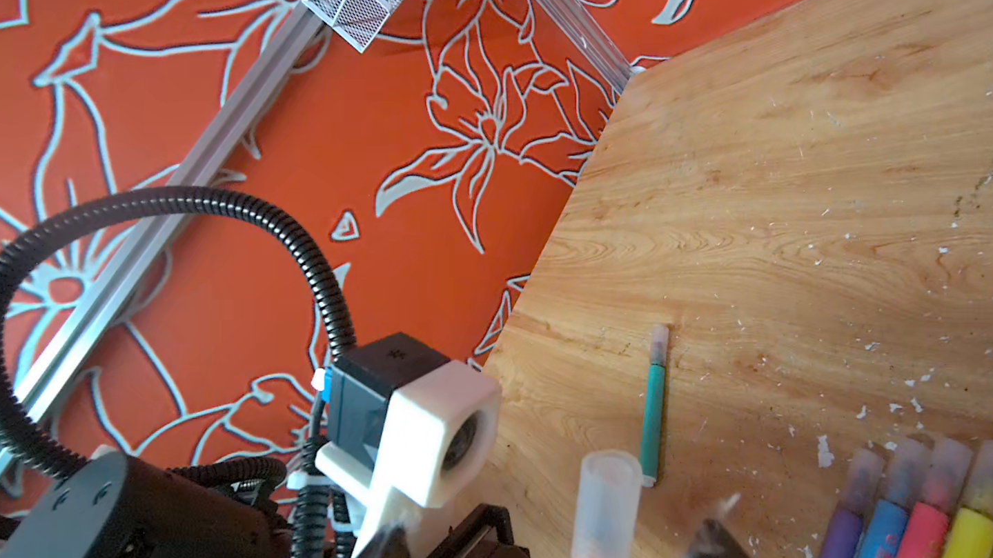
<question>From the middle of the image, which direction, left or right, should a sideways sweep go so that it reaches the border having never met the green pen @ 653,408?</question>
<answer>left</answer>
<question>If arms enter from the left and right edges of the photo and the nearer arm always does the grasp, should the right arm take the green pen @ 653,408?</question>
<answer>yes</answer>
